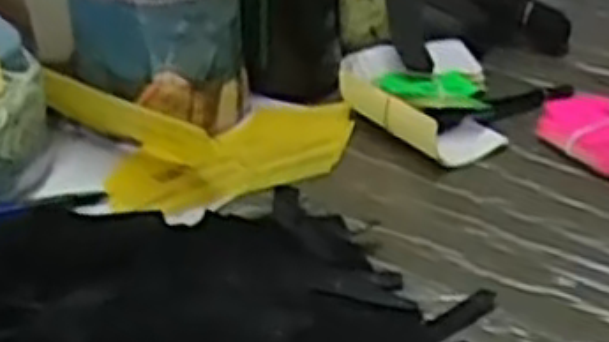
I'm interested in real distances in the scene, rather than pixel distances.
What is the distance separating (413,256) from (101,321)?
187mm

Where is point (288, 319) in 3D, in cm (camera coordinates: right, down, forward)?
(-0.8, 7.2, 55.8)

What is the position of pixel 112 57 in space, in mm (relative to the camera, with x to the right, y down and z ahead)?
(-118, -70, 720)

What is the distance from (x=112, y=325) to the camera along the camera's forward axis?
54.5 cm

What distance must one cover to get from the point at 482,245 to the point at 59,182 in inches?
10.06

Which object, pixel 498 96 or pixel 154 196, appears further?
pixel 498 96

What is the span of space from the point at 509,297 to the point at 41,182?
0.937ft

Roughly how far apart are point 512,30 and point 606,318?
1.029 ft

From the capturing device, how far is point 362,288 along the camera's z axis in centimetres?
61.4

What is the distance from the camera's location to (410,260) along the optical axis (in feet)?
2.114

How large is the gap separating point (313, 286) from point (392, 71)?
0.225m

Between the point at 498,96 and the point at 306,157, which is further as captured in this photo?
the point at 498,96

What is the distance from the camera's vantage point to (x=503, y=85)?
0.801m

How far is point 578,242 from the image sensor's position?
0.657 metres

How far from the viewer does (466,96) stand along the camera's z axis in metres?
0.762

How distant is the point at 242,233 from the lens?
620mm

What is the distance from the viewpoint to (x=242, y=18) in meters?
0.746

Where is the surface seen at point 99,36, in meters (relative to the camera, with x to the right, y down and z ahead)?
(-0.125, -0.082, 0.717)

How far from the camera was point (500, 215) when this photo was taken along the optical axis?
2.217ft

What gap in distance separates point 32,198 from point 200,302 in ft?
0.551
